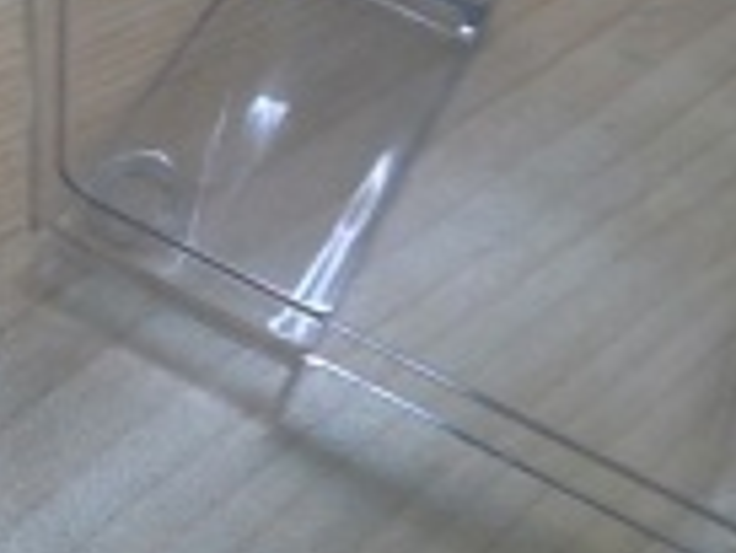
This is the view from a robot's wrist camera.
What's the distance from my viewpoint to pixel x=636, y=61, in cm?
approx. 21.0 centimeters
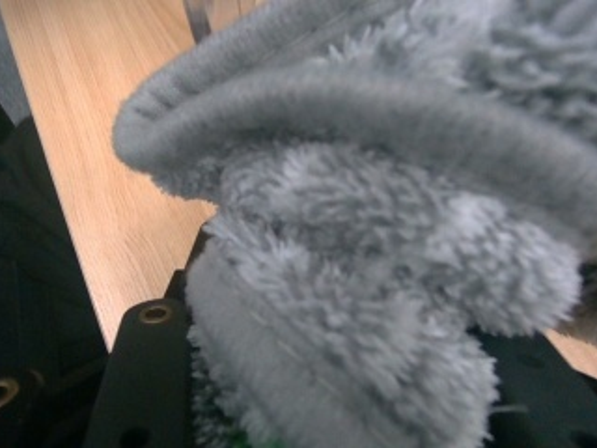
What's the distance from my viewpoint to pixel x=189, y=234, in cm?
approx. 17.8 centimeters
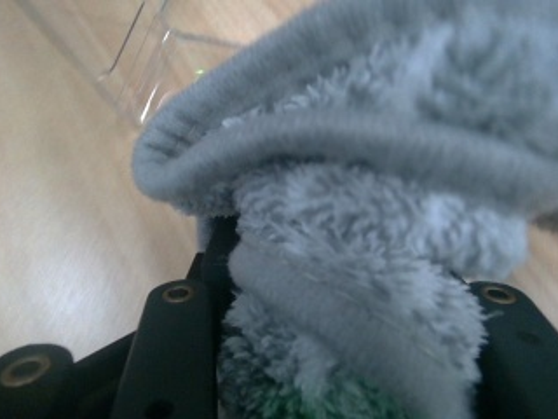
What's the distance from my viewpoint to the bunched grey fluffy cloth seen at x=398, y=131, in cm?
approx. 6.6 centimeters
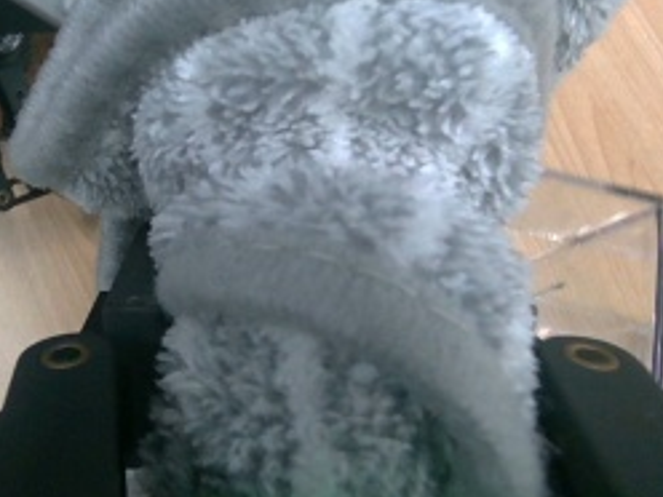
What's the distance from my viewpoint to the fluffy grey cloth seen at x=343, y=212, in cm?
approx. 6.4 centimeters
